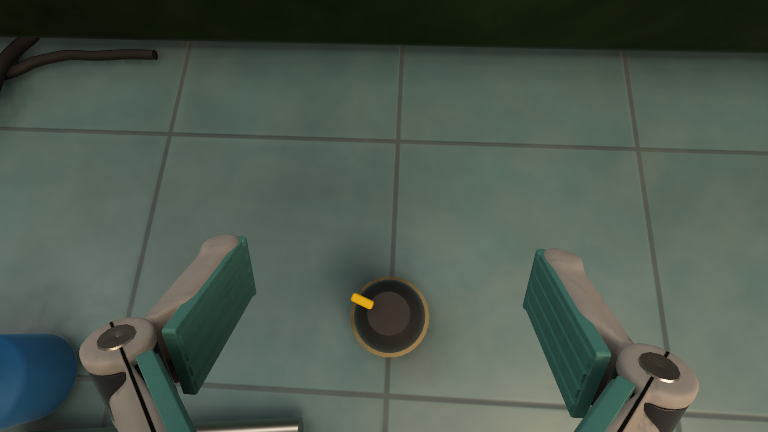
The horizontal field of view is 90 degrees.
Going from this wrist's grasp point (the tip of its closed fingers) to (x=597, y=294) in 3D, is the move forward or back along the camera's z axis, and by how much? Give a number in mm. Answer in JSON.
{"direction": "back", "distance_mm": 28}

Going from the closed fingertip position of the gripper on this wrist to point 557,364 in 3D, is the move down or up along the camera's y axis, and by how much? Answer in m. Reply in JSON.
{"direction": "down", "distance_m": 0.023}

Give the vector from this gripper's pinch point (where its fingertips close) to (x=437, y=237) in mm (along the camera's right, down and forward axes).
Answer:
(37, -4, 141)

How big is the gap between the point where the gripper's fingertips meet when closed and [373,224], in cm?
14.6

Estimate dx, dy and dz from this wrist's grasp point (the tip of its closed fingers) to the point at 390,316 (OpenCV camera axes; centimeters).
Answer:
(0.2, 3.7, 8.2)

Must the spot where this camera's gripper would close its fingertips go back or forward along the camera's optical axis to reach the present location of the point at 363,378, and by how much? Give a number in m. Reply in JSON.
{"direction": "forward", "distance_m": 0.116}

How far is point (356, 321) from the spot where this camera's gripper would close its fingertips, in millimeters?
110

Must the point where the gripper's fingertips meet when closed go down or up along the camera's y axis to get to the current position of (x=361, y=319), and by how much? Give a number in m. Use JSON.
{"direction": "down", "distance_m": 0.040}

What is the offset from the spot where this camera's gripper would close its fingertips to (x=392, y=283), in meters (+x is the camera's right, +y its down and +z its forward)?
(0.003, 0.021, 0.093)

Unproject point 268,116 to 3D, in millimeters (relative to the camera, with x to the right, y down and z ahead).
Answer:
(-92, -79, 307)

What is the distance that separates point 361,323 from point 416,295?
3.9 centimetres

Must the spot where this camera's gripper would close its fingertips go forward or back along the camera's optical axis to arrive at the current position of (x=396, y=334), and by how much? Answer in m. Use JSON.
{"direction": "forward", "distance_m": 0.079}

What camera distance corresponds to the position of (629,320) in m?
0.256

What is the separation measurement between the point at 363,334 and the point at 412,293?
1.46 inches

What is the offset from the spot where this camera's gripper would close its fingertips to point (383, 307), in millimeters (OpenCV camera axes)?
(-2, 33, 83)

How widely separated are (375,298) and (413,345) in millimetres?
53

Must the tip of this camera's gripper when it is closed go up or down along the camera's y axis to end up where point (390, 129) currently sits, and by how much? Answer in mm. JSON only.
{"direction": "up", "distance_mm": 86}

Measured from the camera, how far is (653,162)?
287 millimetres

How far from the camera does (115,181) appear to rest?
0.295 metres

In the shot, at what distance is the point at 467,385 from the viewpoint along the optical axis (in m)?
0.248
